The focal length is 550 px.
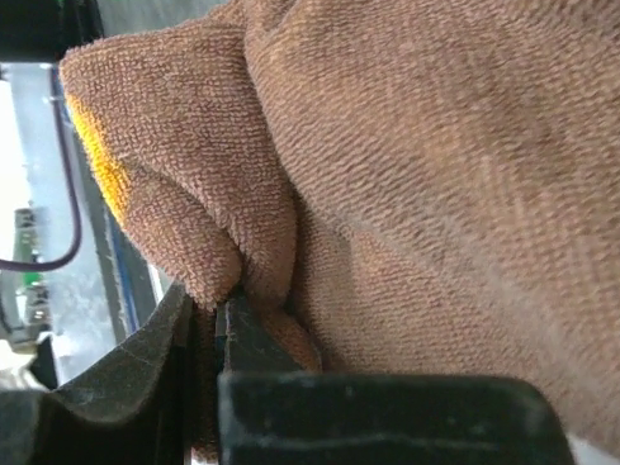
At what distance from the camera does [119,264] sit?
0.362 meters

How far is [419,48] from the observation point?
3.85 inches

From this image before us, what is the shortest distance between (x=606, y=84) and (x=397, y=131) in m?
0.030

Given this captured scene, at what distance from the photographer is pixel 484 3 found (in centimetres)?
9.4

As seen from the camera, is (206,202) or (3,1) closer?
(206,202)

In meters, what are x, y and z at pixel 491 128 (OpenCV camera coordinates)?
(0.027, -0.016, 0.087)

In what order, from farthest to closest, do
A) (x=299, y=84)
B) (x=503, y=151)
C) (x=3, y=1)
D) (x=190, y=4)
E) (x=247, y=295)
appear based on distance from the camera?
1. (x=3, y=1)
2. (x=190, y=4)
3. (x=247, y=295)
4. (x=299, y=84)
5. (x=503, y=151)

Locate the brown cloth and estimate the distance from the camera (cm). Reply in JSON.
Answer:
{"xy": [514, 176], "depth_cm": 8.4}

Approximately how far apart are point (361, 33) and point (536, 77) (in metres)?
0.033

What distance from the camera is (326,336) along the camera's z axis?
0.135 metres

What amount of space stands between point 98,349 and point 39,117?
28.8 cm

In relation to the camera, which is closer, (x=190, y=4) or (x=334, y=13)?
(x=334, y=13)

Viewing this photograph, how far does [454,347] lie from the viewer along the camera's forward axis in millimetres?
108

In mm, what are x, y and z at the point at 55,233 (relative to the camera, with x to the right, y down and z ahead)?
(-293, 2, 600)

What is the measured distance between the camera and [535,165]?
83mm

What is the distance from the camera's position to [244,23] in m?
0.127

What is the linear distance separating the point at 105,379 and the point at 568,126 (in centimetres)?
7.5

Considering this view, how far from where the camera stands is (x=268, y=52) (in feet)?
0.372
